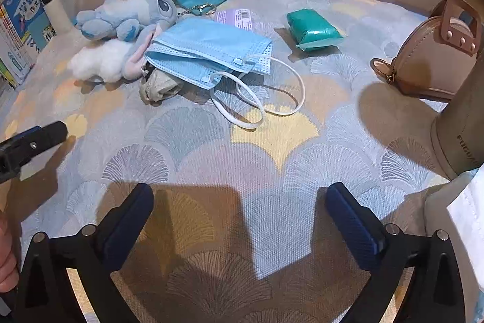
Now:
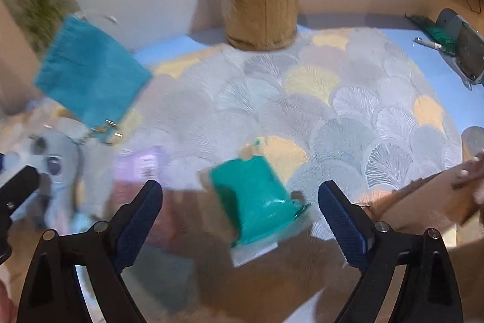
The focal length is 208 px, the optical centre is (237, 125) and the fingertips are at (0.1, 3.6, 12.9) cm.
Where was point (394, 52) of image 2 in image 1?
[411, 17]
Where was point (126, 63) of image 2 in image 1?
out of view
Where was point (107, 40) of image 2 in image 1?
out of view
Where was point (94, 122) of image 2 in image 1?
[194, 4]
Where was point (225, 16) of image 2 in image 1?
out of view
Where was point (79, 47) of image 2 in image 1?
out of view
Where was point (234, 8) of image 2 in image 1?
out of view
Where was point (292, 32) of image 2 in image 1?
out of view
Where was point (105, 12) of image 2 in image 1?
out of view
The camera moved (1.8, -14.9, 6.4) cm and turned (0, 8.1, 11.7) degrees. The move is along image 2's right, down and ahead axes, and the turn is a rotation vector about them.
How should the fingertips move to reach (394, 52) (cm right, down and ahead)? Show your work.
Same point in image 1: (411, 17)
Lens distortion: too large to triangulate
Depth by eye: about 20.9 cm
Right of the camera: about 21.2 cm
Down from the camera: about -9.8 cm
From the fingertips = (right, down, depth) - fingertips = (21.2, -9.8, 20.9) - (0.1, 3.6, 12.9) = (21.1, -13.4, 8.0) cm
Would closing now pinch that exact spot? no
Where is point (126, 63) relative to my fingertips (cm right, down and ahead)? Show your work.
Same point in image 1: out of view, so can't triangulate
Depth by eye: about 18.8 cm
Right of the camera: about -11.6 cm
Down from the camera: about -6.4 cm
From the fingertips = (right, down, depth) - fingertips = (-11.6, -6.4, 18.8) - (0.1, 3.6, 12.9) = (-11.7, -10.0, 5.9) cm
Would closing now pinch that exact spot? no
